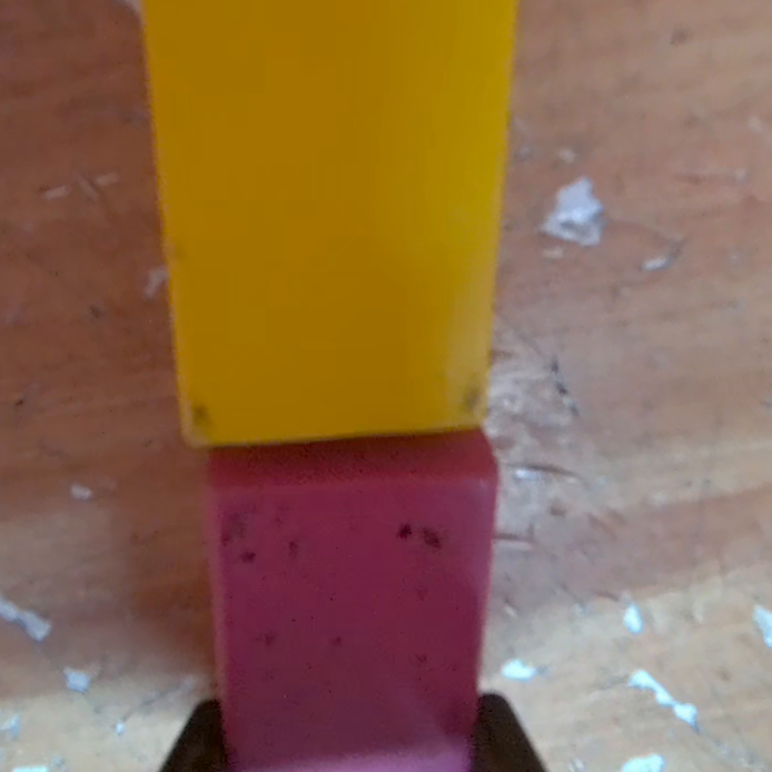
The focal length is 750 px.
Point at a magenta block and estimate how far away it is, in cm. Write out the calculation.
Position in the image: (349, 659)
Edges: (219, 678), (480, 663)
Span in pixels = √((480 − 219)² + (678 − 663)²) = 261 px
Physical span ≈ 2.8 cm
Distance from the camera = focal length × physical span ÷ span in pixels = 750 × 2.8 ÷ 261 = 8.0 cm
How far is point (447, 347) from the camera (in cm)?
6.7
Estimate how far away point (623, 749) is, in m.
0.110
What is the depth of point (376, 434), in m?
0.074
